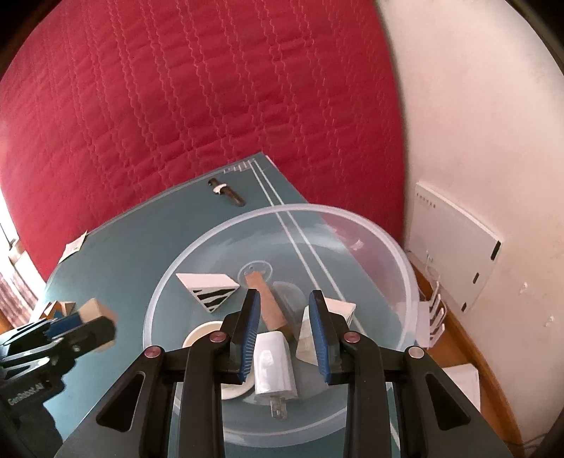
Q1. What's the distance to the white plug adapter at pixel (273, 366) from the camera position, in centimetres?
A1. About 11.4 centimetres.

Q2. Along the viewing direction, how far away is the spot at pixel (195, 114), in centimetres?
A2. About 47.1 centimetres.

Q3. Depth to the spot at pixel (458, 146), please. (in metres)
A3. About 0.422 metres.

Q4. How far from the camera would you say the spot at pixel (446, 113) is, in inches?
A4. About 16.0 inches.

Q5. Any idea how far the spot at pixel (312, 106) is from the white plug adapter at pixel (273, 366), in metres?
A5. About 0.611 metres.

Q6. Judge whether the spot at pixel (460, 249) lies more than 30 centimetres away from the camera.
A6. Yes.

